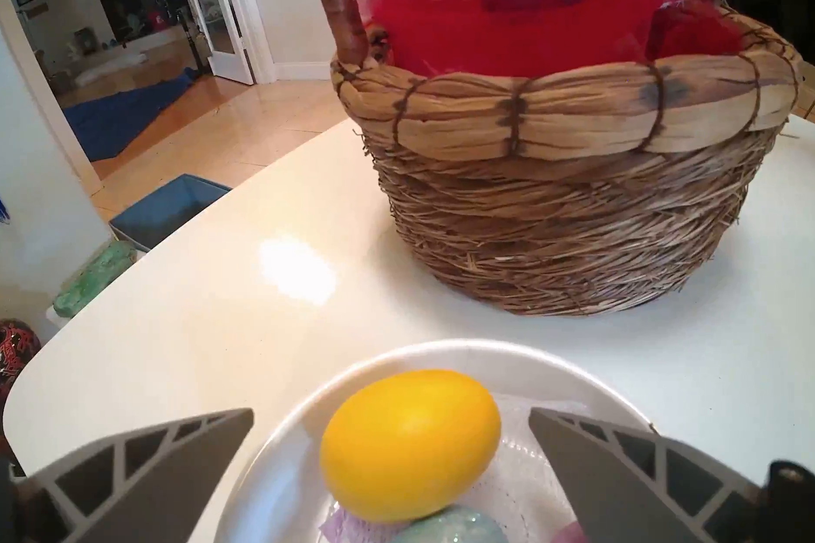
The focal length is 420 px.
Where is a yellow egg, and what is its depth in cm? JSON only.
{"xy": [410, 441], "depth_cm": 10.8}
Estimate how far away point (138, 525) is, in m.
0.067
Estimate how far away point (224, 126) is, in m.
2.646
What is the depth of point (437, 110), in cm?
14.0
